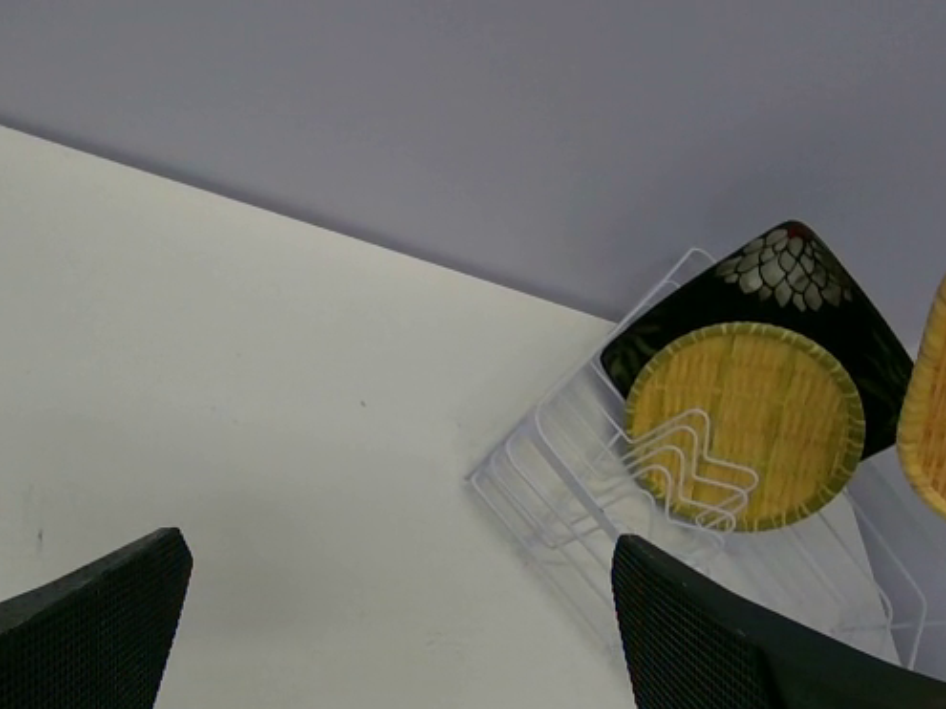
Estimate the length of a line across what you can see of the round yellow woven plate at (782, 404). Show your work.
Real size ≈ 17.2 cm
Opposite edges: (722, 325), (772, 527)
Size in pixels = sqrt((772 - 722)^2 + (527 - 325)^2) = 208 px
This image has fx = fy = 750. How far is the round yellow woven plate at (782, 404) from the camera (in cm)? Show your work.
Depth = focal length * real size / size in pixels = 750 * 17.2 / 208 = 62.0 cm
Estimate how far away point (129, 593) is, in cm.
12.3
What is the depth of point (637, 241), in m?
0.640
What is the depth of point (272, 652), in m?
0.427
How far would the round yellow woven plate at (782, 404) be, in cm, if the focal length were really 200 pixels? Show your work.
Depth = focal length * real size / size in pixels = 200 * 17.2 / 208 = 16.5 cm
